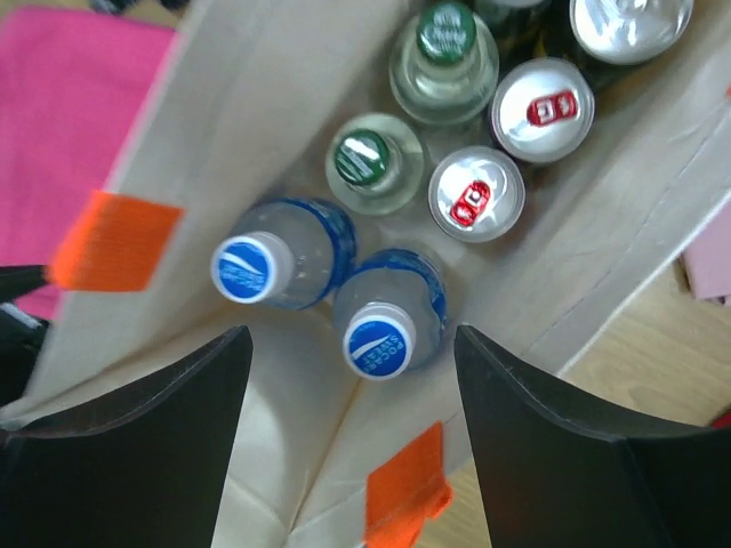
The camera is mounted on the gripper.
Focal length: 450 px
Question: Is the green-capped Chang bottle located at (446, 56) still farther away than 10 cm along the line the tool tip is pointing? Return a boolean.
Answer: True

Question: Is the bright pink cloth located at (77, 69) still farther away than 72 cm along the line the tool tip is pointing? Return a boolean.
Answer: False

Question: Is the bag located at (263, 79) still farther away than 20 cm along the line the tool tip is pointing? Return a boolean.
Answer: False

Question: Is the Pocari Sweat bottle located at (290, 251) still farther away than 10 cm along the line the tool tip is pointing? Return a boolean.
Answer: False

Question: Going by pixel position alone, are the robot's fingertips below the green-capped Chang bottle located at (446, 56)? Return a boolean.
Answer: True

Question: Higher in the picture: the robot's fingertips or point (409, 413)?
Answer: The robot's fingertips

